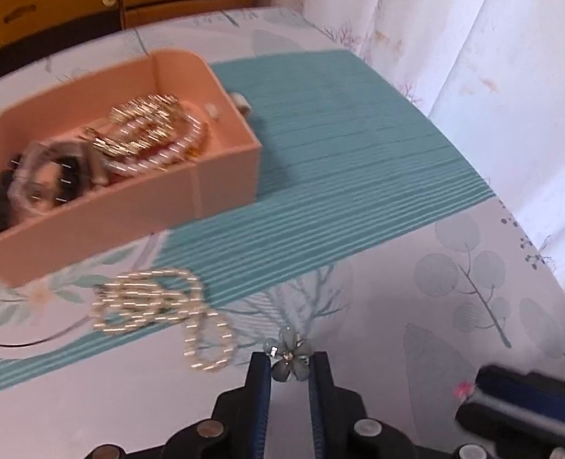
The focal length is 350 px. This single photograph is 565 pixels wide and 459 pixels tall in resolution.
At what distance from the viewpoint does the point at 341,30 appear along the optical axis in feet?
1.959

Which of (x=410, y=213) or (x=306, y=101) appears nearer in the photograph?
(x=410, y=213)

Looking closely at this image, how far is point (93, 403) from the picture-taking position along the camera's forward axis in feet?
0.447

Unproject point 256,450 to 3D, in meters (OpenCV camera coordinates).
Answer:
(-0.007, 0.053, 0.070)

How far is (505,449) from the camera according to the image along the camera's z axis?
0.290 feet

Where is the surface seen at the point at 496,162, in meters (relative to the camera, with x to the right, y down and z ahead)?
(0.255, -0.088, 0.352)

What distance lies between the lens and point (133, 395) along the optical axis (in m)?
0.142

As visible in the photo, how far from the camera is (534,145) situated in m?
0.298

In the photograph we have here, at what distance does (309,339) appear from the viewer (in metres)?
0.171

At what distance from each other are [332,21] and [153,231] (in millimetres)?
588

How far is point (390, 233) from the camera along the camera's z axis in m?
0.217

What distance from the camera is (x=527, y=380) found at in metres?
0.109

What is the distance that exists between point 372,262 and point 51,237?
0.183 meters

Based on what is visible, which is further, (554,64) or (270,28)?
(270,28)

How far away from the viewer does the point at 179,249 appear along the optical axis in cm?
19.1

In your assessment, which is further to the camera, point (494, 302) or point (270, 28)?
point (270, 28)

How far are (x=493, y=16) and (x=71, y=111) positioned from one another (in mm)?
418

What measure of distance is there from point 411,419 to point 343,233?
0.117 meters

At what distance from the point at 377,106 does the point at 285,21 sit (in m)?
0.202

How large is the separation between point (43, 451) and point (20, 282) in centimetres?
9.8

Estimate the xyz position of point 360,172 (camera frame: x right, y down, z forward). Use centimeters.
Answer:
(5.6, -4.2, 24.5)

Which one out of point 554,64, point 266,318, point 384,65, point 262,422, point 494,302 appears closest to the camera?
point 262,422

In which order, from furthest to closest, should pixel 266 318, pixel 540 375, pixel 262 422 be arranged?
pixel 266 318
pixel 540 375
pixel 262 422
